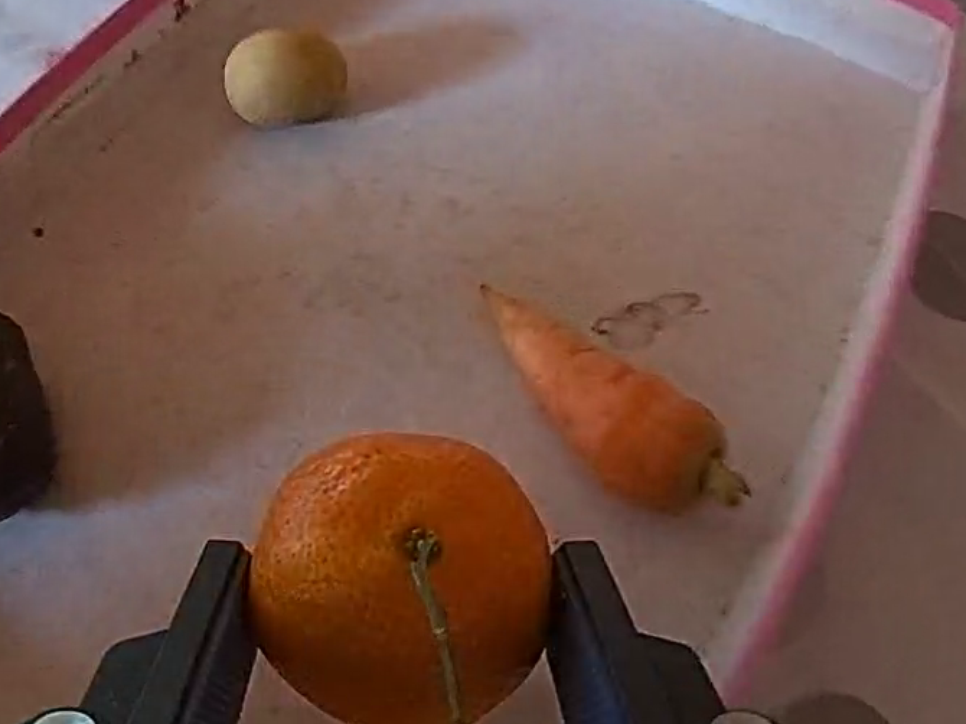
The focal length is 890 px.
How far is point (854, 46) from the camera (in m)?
0.207
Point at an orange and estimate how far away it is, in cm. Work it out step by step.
Location: (404, 584)
Endpoints: (248, 581), (550, 592)
Size in the image = √((550 − 248)² + (592 − 581)²) = 302 px
True size ≈ 3.7 cm
Distance = focal length × true size ÷ size in the image = 890 × 3.7 ÷ 302 = 10.9 cm
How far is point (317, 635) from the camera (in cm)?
10.1
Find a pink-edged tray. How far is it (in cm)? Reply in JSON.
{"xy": [896, 240], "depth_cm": 15.9}
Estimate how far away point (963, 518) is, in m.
0.150
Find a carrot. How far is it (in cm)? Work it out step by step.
Location: (613, 411)
Endpoints: (571, 452), (634, 362)
Size in the image = √((634 − 571)² + (452 − 362)²) = 110 px
True size ≈ 1.9 cm
Distance = focal length × true size ÷ size in the image = 890 × 1.9 ÷ 110 = 15.4 cm
